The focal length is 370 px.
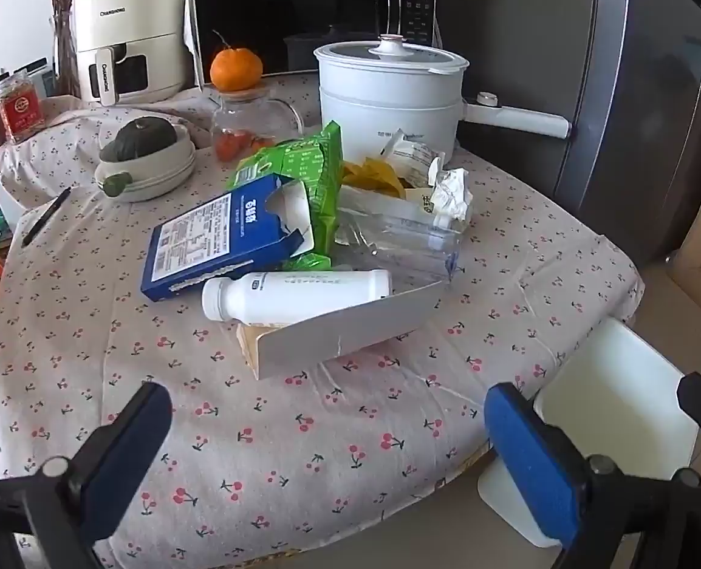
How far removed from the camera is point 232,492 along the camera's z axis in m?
0.215

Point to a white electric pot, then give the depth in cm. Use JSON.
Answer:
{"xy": [392, 94], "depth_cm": 43.4}

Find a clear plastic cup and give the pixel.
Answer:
(404,246)

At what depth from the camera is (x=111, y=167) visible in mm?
427

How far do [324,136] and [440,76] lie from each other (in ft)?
0.639

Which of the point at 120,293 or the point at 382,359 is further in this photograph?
the point at 120,293

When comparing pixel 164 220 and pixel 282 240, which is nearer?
pixel 282 240

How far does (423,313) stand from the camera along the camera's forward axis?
0.773ft

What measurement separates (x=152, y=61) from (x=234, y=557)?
76.8 cm

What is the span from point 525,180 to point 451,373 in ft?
1.895

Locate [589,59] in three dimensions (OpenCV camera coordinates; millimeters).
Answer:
(413, -376, 450)

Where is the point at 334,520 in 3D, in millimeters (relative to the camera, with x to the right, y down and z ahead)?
(-9, 169, 229)

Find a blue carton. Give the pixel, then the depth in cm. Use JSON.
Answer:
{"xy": [228, 243], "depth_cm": 31.9}

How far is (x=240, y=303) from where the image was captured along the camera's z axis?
299mm

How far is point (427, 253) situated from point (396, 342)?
90mm

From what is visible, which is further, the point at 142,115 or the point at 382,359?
the point at 142,115

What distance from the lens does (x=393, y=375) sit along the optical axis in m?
0.295

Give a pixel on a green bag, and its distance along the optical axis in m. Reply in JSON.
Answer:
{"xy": [307, 179], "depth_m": 0.348}

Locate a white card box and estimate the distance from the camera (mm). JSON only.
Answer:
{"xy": [343, 334], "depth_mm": 216}

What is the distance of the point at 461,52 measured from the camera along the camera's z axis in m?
0.768

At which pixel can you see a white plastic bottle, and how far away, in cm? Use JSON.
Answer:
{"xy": [294, 296], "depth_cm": 29.3}

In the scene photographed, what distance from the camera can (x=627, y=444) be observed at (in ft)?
1.317

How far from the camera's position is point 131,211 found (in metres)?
0.466
